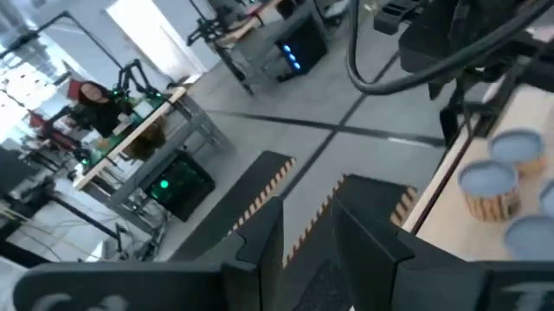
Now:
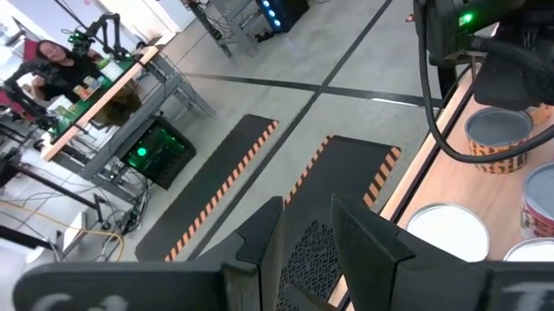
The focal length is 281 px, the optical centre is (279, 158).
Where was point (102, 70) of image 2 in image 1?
[134, 108]
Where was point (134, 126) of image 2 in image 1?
[159, 159]
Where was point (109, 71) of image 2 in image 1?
[140, 109]
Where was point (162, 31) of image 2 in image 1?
[191, 71]
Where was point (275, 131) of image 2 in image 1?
[292, 168]
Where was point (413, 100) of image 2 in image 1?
[427, 142]
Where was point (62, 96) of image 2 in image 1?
[97, 131]
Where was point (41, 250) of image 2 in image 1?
hidden
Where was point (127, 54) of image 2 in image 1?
[158, 94]
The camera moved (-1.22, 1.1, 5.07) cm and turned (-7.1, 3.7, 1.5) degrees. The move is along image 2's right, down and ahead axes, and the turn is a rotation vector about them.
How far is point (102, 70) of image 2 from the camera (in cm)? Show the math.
Match in image 1: (134, 108)
Lens distortion: small
Corrected for the turn = (134, 108) rotated by (7.1, -3.7, -1.5) degrees = (103, 73)
Shift in y = 73 − 70 = 3 px, too small to triangulate
Depth ≈ 235.7 cm
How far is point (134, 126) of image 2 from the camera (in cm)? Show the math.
Match in image 1: (159, 159)
Lens distortion: small
Corrected for the turn = (159, 159) rotated by (7.1, -3.7, -1.5) degrees = (136, 127)
Shift in x = 136 − 134 = 2 px, too small to triangulate
Depth ≈ 241.0 cm
